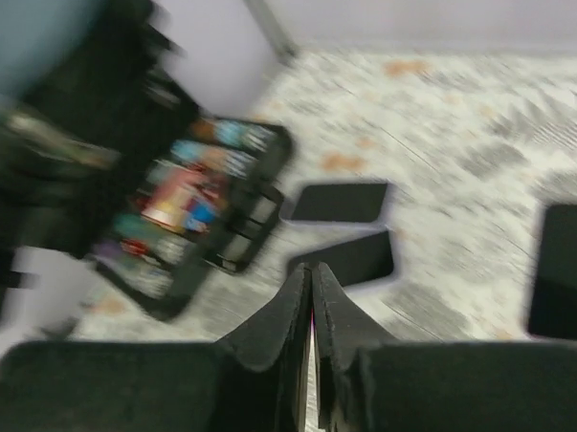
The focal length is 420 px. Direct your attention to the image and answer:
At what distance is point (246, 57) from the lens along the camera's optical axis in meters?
0.868

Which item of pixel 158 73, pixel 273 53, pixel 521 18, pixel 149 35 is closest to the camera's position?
pixel 149 35

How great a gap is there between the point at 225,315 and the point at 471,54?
20.33 inches

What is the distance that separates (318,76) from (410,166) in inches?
12.40

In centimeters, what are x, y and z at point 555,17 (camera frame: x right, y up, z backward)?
(34.1, 25.3, -50.6)

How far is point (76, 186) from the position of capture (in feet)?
0.770

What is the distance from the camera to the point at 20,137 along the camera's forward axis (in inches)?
7.03

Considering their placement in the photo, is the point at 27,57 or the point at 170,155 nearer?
the point at 27,57

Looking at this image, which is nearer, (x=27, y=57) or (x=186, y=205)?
(x=27, y=57)

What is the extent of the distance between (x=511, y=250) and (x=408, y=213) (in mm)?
125

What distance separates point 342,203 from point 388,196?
6.3 centimetres

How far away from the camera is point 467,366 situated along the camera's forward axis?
0.104 feet

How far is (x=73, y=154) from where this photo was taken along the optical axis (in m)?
0.181

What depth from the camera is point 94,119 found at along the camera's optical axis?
17.1 centimetres

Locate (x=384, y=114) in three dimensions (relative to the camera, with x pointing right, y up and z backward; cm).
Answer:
(14.4, 15.3, -61.4)

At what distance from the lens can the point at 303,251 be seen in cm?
53.5

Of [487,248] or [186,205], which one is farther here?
[186,205]

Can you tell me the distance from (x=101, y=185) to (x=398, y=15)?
54.9 centimetres

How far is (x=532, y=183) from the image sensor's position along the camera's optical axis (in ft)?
1.433

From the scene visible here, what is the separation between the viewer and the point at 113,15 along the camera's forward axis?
150mm

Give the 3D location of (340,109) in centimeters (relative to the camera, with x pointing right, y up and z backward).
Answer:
(8.5, 17.4, -67.4)

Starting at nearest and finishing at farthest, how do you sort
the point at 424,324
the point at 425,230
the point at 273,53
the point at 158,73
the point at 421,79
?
the point at 158,73
the point at 424,324
the point at 425,230
the point at 421,79
the point at 273,53

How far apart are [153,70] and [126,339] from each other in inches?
19.37
